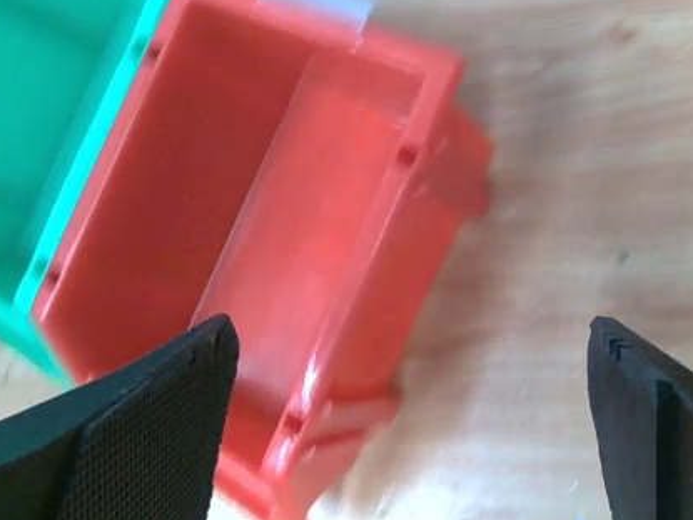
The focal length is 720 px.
Estimate how far from the lens the spot at (670, 173) is. I need it in mm. Number only.
252
Depth-wise, the spot at (495, 350) or the spot at (229, 301): which comes first?
spot at (495, 350)
What's the 3D distance the spot at (107, 278) to the spot at (229, 301)? I need it in mm. Number only.
59
What distance separates the spot at (107, 278) from the camera? I need it in mm. Number only.
289
Not the pixel distance, the real one: how far is the spot at (111, 261) from the spot at (212, 306)? I need it in mm. Number only.
61
Can you tell if the spot at (212, 306) is more than 700 mm away from the camera?
Nope.
